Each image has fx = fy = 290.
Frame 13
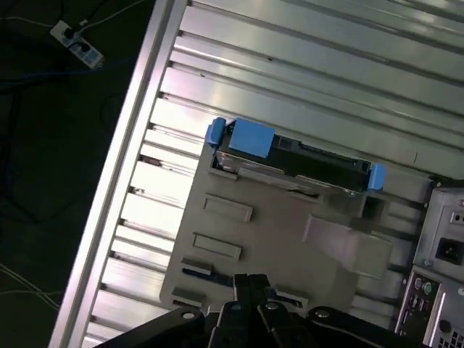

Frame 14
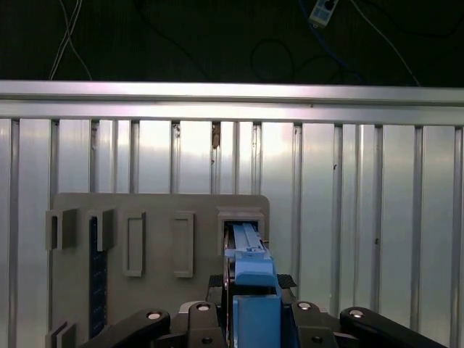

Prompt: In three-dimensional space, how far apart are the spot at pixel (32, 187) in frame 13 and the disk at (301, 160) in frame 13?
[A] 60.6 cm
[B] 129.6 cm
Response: B

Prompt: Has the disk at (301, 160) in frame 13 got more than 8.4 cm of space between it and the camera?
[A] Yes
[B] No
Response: A

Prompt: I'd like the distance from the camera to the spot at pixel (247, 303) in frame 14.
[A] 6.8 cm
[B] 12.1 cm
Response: B

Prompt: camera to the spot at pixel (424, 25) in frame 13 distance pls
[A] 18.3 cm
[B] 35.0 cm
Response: B

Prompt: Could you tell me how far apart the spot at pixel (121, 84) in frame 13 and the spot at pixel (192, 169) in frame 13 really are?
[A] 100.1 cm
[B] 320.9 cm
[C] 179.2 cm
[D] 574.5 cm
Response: A

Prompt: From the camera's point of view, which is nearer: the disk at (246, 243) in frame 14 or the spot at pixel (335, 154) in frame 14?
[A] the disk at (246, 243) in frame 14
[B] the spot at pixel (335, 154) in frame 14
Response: A

